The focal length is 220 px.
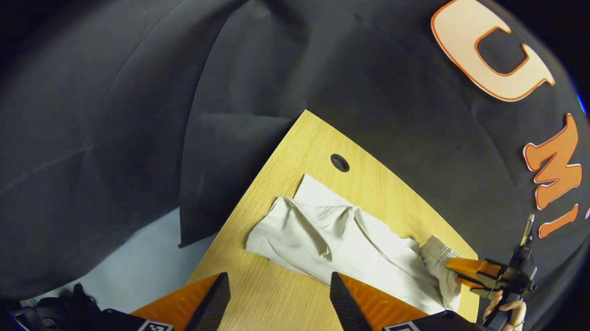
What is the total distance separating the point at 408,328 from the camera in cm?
5.8

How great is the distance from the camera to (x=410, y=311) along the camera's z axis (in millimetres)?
77

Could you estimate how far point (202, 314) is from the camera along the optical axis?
75 mm

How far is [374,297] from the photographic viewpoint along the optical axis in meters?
0.099

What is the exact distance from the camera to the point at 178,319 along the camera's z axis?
6.5 cm

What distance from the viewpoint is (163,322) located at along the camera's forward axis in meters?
0.059

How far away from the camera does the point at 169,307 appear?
0.075m

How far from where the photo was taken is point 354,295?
10.4 cm
